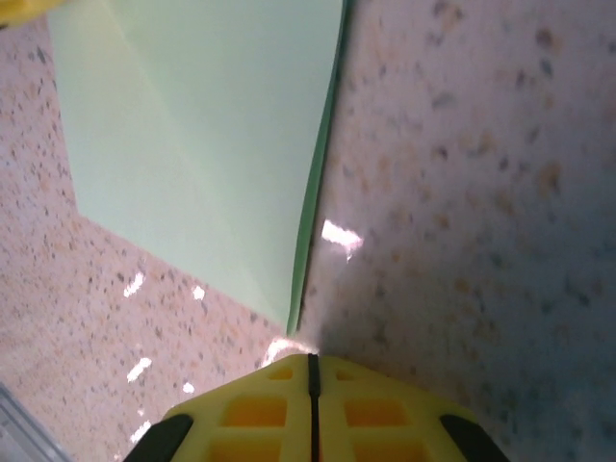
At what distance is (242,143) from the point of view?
3.37 inches

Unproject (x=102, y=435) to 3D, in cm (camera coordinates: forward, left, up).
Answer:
(20.3, 11.3, -10.9)

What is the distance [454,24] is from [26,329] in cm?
25.3

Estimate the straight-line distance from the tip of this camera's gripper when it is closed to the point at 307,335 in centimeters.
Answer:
1.0

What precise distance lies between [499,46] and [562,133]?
0.02m

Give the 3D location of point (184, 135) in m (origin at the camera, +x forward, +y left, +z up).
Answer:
(0.094, 0.031, 0.025)

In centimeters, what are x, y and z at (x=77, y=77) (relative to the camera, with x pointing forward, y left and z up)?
(10.9, 6.8, 4.6)

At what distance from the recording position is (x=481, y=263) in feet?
0.22

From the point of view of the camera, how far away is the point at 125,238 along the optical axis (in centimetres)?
12.4

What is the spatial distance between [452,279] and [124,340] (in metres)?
0.13

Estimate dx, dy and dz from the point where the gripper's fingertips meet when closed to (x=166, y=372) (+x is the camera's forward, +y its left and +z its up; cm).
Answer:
(4.8, 5.5, -1.7)

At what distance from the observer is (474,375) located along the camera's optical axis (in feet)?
0.24

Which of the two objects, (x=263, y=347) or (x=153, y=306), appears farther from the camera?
(x=153, y=306)

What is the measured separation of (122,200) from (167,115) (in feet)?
0.12

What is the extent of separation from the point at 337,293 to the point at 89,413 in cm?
19.0

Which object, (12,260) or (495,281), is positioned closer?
(495,281)

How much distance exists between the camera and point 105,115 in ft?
0.35

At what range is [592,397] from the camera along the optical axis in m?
0.06

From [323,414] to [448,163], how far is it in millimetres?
47

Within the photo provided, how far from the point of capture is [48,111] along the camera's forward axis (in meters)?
0.12

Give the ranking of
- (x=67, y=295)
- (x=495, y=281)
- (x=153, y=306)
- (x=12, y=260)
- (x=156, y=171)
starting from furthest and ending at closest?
(x=12, y=260) → (x=67, y=295) → (x=153, y=306) → (x=156, y=171) → (x=495, y=281)

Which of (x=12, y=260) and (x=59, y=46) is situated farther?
(x=12, y=260)

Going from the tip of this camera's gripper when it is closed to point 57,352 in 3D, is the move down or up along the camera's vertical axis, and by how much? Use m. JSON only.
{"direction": "down", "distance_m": 0.028}

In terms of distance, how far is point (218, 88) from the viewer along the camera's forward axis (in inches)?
3.29

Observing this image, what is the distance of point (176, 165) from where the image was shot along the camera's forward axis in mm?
99

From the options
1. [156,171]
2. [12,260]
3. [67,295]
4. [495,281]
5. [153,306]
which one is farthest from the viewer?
[12,260]

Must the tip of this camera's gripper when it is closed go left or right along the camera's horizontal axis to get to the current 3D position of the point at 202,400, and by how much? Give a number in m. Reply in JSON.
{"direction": "left", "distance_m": 0.021}
